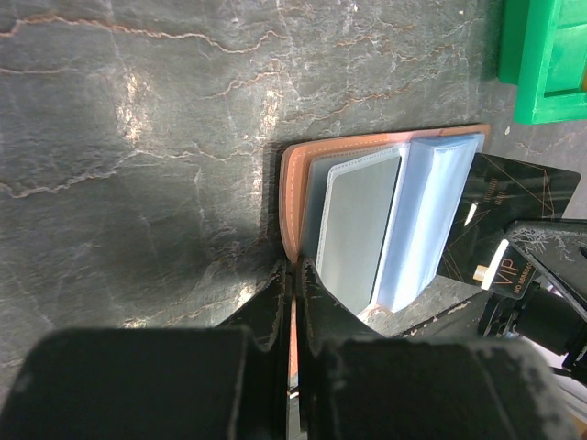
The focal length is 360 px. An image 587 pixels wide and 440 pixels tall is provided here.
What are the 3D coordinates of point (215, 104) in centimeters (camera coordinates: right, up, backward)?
(-2.5, 3.5, -10.7)

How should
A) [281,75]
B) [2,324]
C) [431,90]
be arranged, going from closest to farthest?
[2,324] → [281,75] → [431,90]

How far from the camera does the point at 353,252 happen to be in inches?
6.63

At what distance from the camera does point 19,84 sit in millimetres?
77

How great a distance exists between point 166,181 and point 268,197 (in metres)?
0.039

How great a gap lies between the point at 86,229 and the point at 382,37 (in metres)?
0.124

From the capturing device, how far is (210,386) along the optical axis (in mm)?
33

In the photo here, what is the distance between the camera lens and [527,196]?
0.661 ft

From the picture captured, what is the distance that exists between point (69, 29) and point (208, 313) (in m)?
0.098

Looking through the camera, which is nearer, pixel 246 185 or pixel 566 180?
pixel 246 185

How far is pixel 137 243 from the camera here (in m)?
0.108

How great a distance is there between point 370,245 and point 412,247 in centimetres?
2.6

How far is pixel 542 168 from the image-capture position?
197 millimetres

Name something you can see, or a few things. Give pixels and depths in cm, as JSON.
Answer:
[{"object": "black VIP card", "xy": [509, 216], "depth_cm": 20.6}, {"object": "dark grey card", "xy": [357, 225], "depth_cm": 16.2}]

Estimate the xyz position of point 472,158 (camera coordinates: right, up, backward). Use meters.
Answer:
(0.100, 0.036, -0.207)

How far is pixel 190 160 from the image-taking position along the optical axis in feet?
0.356

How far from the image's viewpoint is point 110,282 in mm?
107

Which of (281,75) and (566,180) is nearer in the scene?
(281,75)
